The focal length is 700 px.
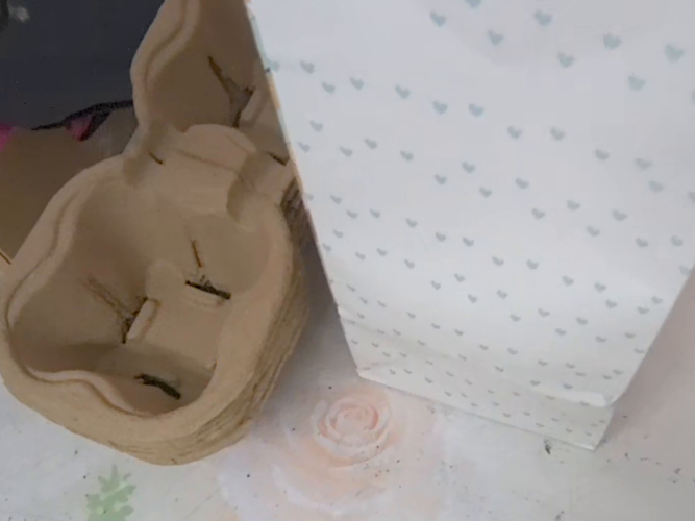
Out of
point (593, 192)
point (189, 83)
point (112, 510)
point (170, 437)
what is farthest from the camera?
point (189, 83)

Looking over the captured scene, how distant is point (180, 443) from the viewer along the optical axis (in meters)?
0.259

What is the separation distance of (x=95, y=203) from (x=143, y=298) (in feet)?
0.139

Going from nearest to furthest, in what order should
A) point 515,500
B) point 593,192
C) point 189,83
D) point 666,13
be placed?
point 666,13 → point 593,192 → point 515,500 → point 189,83

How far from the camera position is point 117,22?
0.389m

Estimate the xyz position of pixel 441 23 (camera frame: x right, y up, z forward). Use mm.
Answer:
(20, 42, 150)

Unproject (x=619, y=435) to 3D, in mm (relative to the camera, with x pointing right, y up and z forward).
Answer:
(117, -70, 282)

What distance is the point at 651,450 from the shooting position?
276mm

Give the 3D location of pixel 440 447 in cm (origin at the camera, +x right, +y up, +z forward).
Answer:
(4.0, -7.7, 29.4)

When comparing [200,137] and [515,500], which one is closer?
[515,500]

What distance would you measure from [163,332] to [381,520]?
12.1 centimetres

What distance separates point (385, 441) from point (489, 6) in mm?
198

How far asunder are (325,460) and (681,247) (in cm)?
18.5

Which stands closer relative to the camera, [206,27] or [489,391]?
[489,391]

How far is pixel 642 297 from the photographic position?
0.184 m

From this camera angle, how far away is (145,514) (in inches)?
11.92

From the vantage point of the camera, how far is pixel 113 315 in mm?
318

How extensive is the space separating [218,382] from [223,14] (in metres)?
0.176

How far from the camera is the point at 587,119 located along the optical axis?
151 millimetres

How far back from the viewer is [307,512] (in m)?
0.290

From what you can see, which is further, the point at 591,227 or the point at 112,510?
the point at 112,510

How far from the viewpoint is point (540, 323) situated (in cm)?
21.1

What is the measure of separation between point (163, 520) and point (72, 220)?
4.73 inches
